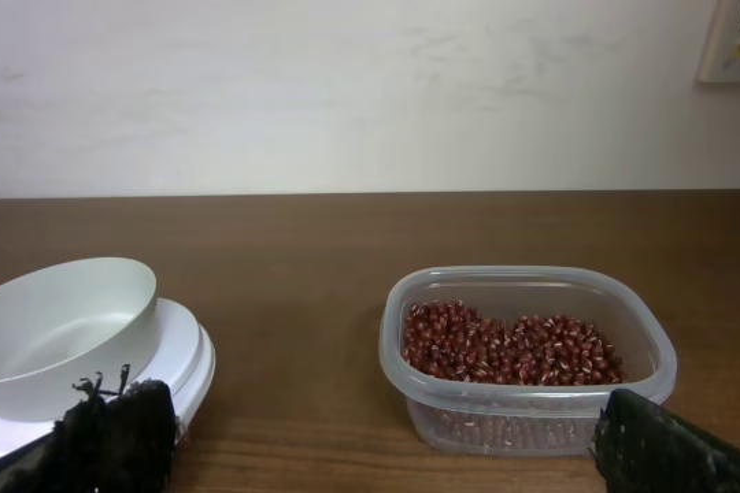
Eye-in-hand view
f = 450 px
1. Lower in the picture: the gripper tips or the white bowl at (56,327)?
the gripper tips
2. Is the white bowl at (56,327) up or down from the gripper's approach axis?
down
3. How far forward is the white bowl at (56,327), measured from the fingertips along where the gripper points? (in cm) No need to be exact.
19 cm
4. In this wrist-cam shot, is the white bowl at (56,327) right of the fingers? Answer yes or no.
no
